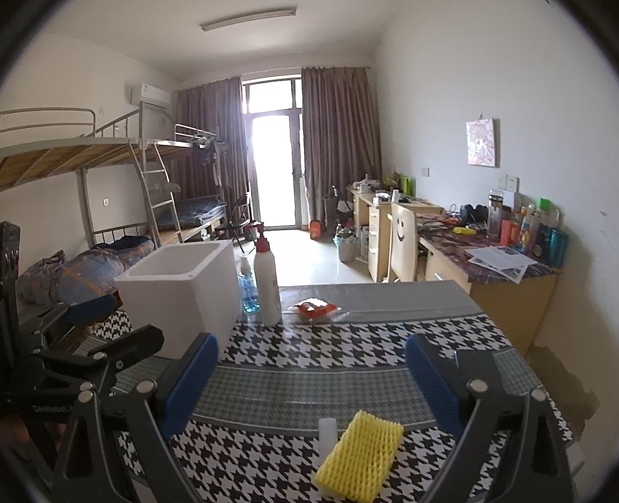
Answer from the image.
Between the point at x=177, y=77 and the box at pixel x=183, y=290, the object deeper in the scene is the point at x=177, y=77.
The distance from the camera to the point at x=288, y=396 comes out to 1.0 ft.
Measured point to point, the point at x=288, y=396 and the box at pixel x=183, y=290 are 0.7 ft apart.
Seen from the camera, the point at x=267, y=153 lies at a depth of 12.1 ft.
